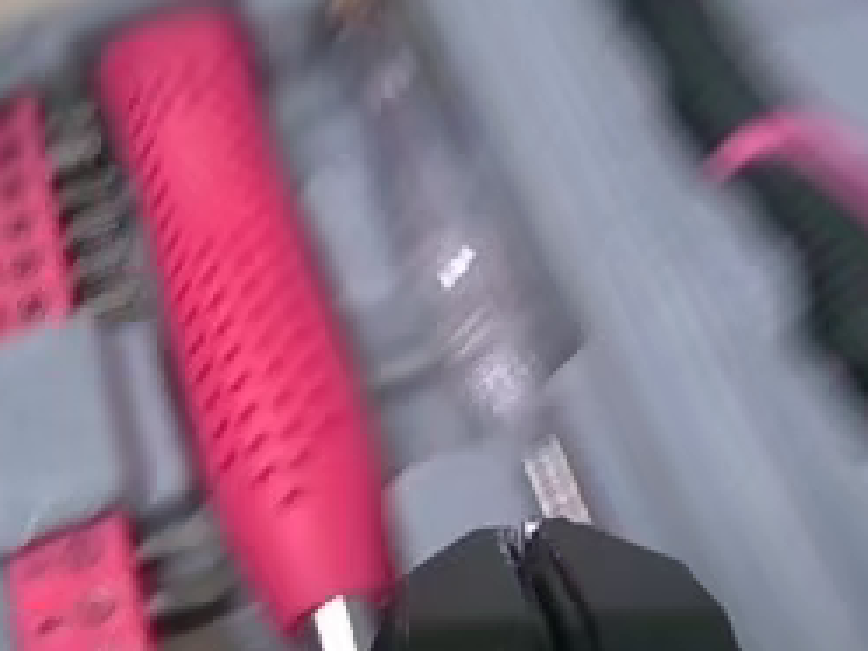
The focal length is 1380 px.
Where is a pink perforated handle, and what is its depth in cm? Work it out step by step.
Location: (260, 355)
Edges: (169, 337), (323, 292)
Size in pixels = √((323 - 169)² + (337 - 292)²) = 160 px
Real size ≈ 2.2 cm
Depth = focal length × real size / size in pixels = 1380 × 2.2 / 160 = 19.0 cm
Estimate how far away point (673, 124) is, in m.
0.187
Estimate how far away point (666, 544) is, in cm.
15.4
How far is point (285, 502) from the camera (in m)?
0.163
